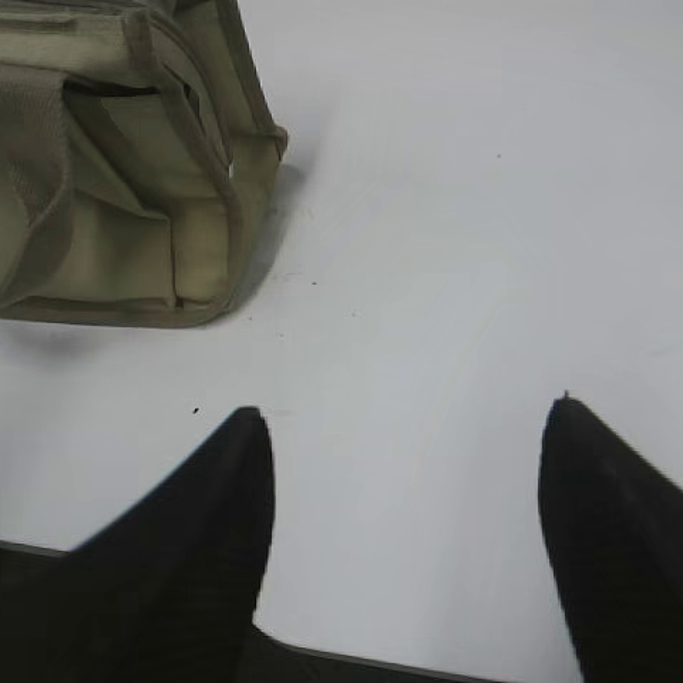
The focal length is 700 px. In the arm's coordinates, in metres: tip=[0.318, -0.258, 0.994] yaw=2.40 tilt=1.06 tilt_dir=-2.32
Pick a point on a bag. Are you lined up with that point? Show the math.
Bag: at (114, 214)
Going straight down, the gripper lands at: (393, 679)
Error right in the picture: about -0.154 m
Error up in the picture: about 0.229 m
Picture right, in the arm's axes = (cos(yaw), sin(yaw)) = (cos(2.40), sin(2.40)) = (-0.737, 0.675)
Picture up, in the arm's axes = (-sin(yaw), cos(yaw)) = (-0.675, -0.737)
Move = error right * picture right + error up * picture up = -0.154 * (-0.737, 0.675) + 0.229 * (-0.675, -0.737) = (-0.041, -0.273) m
Target = tip + move = (0.318, -0.258) + (-0.041, -0.273) = (0.277, -0.531) m
Length of the move = sqrt((-0.041)^2 + (-0.273)^2) = 0.276 m
Lined up (within 0.02 m)? 0.276 >= 0.02, so no
